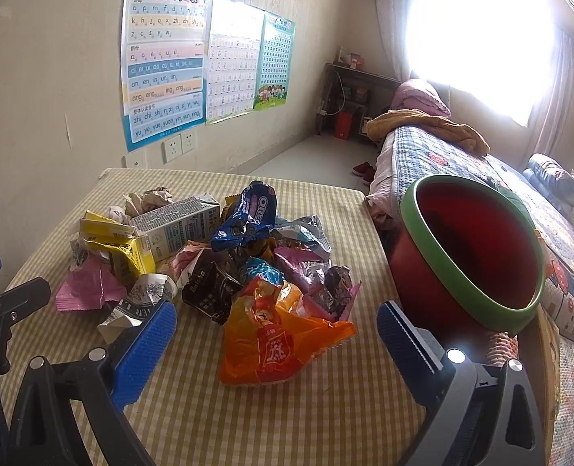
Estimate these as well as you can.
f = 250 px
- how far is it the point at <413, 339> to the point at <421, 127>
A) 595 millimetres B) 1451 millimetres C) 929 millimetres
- B
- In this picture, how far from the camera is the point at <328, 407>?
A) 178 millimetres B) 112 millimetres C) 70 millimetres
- A
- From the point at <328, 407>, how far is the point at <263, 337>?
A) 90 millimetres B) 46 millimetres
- A
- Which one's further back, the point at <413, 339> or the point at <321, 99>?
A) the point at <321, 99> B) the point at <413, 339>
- A
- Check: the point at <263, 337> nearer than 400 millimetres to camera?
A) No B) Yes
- B
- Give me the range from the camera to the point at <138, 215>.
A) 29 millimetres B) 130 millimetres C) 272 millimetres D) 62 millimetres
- C
